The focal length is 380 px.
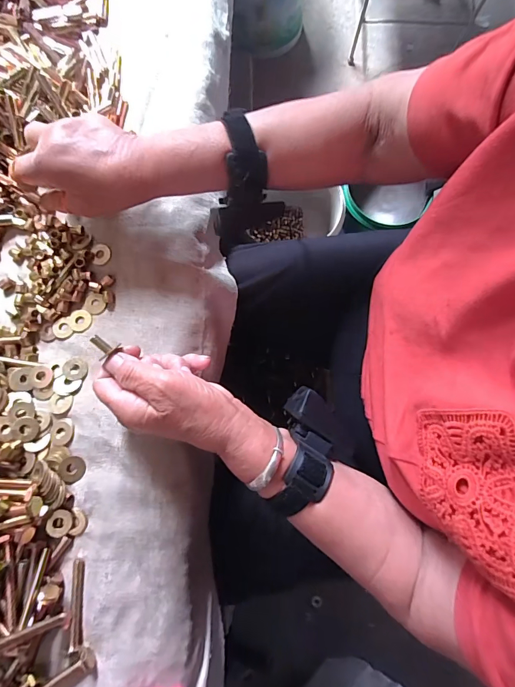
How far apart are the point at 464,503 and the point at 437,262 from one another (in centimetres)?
16.5

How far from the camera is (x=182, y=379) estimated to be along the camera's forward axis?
0.957 feet

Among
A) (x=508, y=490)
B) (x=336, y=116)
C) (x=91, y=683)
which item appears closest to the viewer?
(x=508, y=490)

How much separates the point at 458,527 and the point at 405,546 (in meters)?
0.082

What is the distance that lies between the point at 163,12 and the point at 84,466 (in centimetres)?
49.7

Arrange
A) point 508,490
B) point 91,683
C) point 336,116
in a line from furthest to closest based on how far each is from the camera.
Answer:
point 91,683 → point 336,116 → point 508,490

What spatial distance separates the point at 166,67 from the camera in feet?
1.302

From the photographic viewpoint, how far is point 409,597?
292mm

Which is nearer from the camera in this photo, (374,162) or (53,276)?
(374,162)

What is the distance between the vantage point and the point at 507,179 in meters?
0.217

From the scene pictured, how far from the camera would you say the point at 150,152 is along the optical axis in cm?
30.0

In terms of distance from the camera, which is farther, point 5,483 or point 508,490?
point 5,483

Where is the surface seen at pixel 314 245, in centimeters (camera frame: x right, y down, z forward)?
(7.4, -13.1, 47.0)

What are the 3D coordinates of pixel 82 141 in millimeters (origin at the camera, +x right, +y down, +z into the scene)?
(-144, -169, 300)

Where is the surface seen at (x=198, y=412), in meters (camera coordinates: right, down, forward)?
(-0.043, 0.048, 0.287)

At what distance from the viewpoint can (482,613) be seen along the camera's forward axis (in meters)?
0.233

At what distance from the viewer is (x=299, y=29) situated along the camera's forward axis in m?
0.944

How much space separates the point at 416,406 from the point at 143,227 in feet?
0.988

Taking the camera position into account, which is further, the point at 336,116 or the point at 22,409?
the point at 22,409

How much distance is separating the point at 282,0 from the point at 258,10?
0.062 meters

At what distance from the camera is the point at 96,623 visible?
1.094 ft

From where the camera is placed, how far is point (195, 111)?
0.398 meters

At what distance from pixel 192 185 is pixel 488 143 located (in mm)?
226
